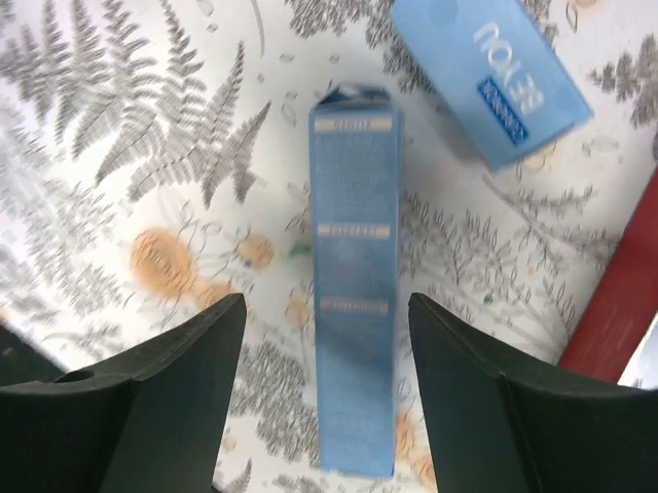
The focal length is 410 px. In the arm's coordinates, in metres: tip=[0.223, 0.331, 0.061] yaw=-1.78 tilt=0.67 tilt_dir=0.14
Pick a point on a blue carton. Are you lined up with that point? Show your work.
Blue carton: pixel (483, 53)
Where the gripper would land, going straight down: (329, 297)
Offset right in the picture: about 0.049 m
Offset up in the picture: about 0.083 m
Picture right, in the arm's axes = (cos(yaw), sin(yaw)) = (cos(-1.78), sin(-1.78)) = (-0.208, -0.978)
Picture up, in the arm's axes = (-sin(yaw), cos(yaw)) = (0.978, -0.208)
Move = offset right * picture right + offset up * picture up = 0.049 * (-0.208, -0.978) + 0.083 * (0.978, -0.208) = (0.071, -0.065) m
New position = tip + move = (0.223, 0.331) + (0.071, -0.065) = (0.294, 0.266) m
Length of the move = sqrt(0.071^2 + (-0.065)^2) = 0.096 m
Lined up (within 0.02 m)? 0.096 >= 0.02, so no
